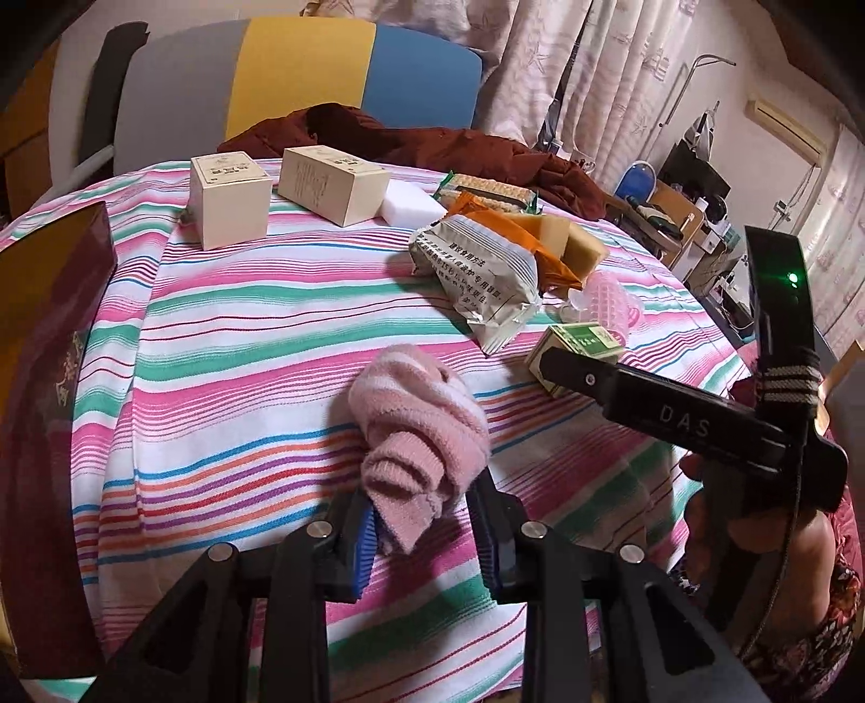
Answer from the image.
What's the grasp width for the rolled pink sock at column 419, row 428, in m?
0.039 m.

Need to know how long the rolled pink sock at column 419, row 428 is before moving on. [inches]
2.4 in.

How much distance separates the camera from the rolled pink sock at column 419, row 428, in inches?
3.9 in.

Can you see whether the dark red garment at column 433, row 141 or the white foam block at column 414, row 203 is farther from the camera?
The dark red garment.

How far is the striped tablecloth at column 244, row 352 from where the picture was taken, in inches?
5.6 in.

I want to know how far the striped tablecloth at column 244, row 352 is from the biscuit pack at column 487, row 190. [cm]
28.8 cm.

